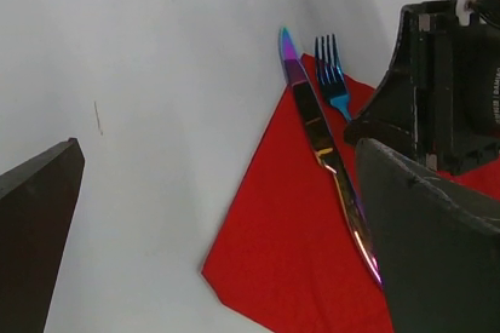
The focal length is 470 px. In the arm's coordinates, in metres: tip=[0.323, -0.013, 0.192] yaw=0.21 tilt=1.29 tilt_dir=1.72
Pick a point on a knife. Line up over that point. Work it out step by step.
Knife: at (316, 126)
Spot straight below the gripper: (169, 230)
Offset right in the picture ≈ 0.108 m
Offset up in the picture ≈ 0.078 m
Picture right, in the arm's axes = (cos(yaw), sin(yaw)) = (cos(0.21), sin(0.21)) = (0.978, 0.208)
Picture up, in the arm's axes = (-sin(yaw), cos(yaw)) = (-0.208, 0.978)
Move = offset right * picture right + offset up * picture up = 0.108 * (0.978, 0.208) + 0.078 * (-0.208, 0.978) = (0.089, 0.099) m
New position = tip + move = (0.323, -0.013) + (0.089, 0.099) = (0.412, 0.086) m
Length of the move = sqrt(0.089^2 + 0.099^2) = 0.133 m
Already lined up (within 0.02 m)? 0.133 >= 0.02, so no
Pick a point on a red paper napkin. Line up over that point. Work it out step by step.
Red paper napkin: at (283, 263)
Spot straight below the gripper: (169, 230)
Offset right in the picture ≈ 0.078 m
Offset up in the picture ≈ -0.020 m
Picture right, in the arm's axes = (cos(yaw), sin(yaw)) = (cos(0.21), sin(0.21)) = (0.978, 0.208)
Picture up, in the arm's axes = (-sin(yaw), cos(yaw)) = (-0.208, 0.978)
Move = offset right * picture right + offset up * picture up = 0.078 * (0.978, 0.208) + (-0.020) * (-0.208, 0.978) = (0.080, -0.003) m
New position = tip + move = (0.323, -0.013) + (0.080, -0.003) = (0.403, -0.016) m
Length of the move = sqrt(0.080^2 + (-0.003)^2) = 0.080 m
Already lined up (within 0.02 m)? 0.080 >= 0.02, so no
